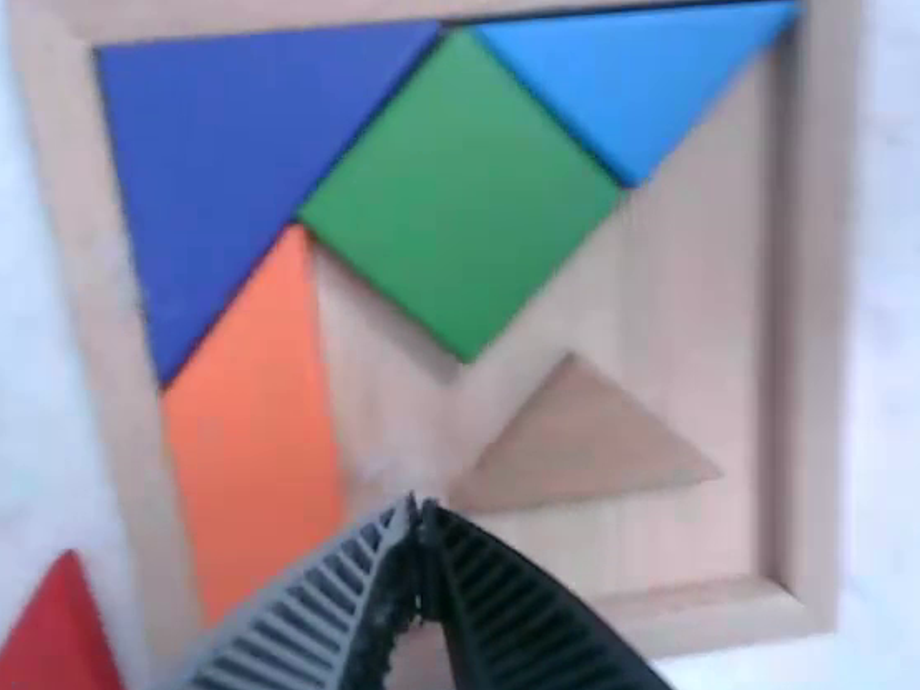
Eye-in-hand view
If the blue triangle near (227, 125) is going to bump into the green square by moving sideways, it has to move which way in the picture, right or left?
Answer:
Right.
Would a gripper nudging the blue triangle near (227, 125) straight to the image's vertical midline push it left or right?
Answer:
Right.
Relative to the square wooden tray near (725, 252), is steering to the left a move away from or toward it?
Answer:
Away from.
Does a band rising from the image's bottom edge touch the plain wood-coloured triangle near (582, 440) before it touches the green square?
Answer:
Yes.
